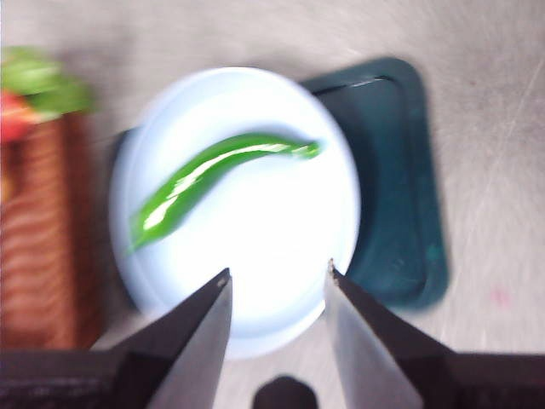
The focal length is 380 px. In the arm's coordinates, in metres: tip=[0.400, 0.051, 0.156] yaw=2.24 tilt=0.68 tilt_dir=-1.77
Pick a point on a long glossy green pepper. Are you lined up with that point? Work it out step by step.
Long glossy green pepper: pixel (169, 204)
Going straight down, the gripper lands at: (379, 275)
Offset right in the picture ≈ -0.147 m
Offset up in the picture ≈ 0.048 m
Picture right, in the arm's axes = (cos(yaw), sin(yaw)) = (cos(2.24), sin(2.24)) = (-0.620, 0.784)
Picture up, in the arm's axes = (-sin(yaw), cos(yaw)) = (-0.784, -0.620)
Move = offset right × picture right + offset up × picture up = -0.147 × (-0.620, 0.784) + 0.048 × (-0.784, -0.620) = (0.054, -0.145) m
Goal = tip + move = (0.400, 0.051) + (0.054, -0.145) = (0.454, -0.094) m
Distance to move = √(0.054² + (-0.145)²) = 0.155 m
Lined up (within 0.02 m)? 0.155 ≥ 0.02, so no
